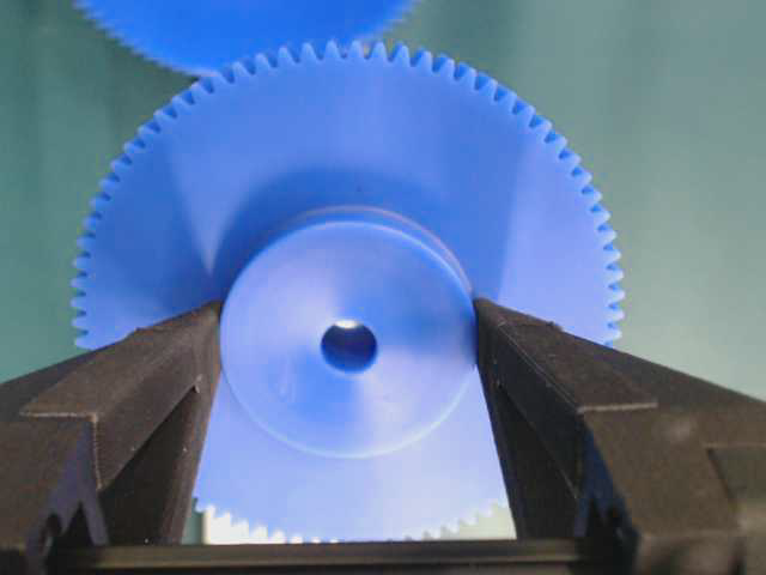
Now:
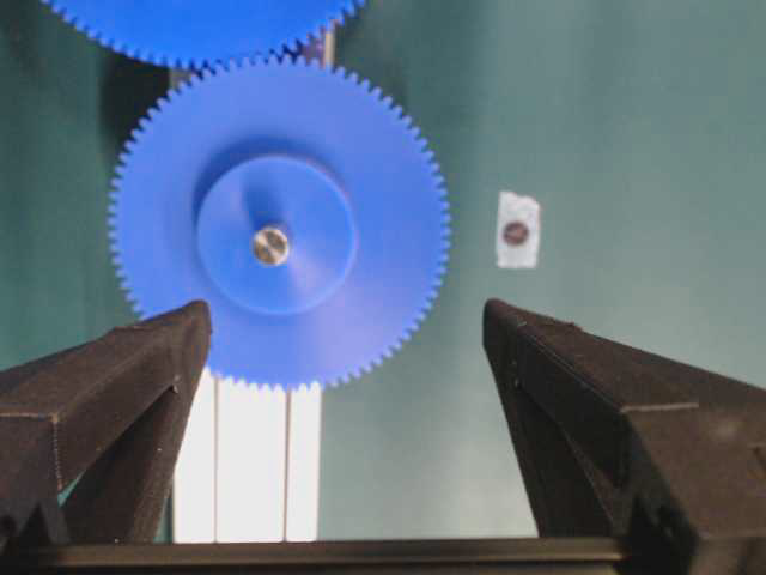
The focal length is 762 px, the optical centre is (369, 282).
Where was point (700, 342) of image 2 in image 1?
[716, 356]
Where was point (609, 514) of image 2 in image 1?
on the gripper
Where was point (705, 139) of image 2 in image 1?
[735, 165]
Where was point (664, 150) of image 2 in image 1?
[695, 174]
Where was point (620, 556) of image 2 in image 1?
on the gripper
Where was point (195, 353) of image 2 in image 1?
on the gripper
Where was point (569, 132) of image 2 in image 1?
[603, 154]
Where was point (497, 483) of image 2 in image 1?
hidden
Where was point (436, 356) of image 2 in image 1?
hidden
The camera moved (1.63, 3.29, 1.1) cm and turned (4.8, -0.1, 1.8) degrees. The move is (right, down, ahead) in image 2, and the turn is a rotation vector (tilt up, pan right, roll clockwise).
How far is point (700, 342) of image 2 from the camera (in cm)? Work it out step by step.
In image 1: (716, 356)
Lens distortion: small
With the camera's turn undone = (716, 356) rotated by (-4.8, 0.1, -1.8) degrees = (725, 410)
Shift in y = 410 - 342 = 68 px
Pixels from centre = 410 - 282 = 128 px
Depth = (focal length * move down - pixels from centre * move ahead) / shift = (762 * 3.29 - 128 * 1.1) / 68 = (2506.98 - 140.8) / 68 = 2366.18 / 68 = 34.8 cm
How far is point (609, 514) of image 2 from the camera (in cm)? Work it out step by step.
In image 1: it moves with the camera, so can't triangulate
Depth: about 12.1 cm
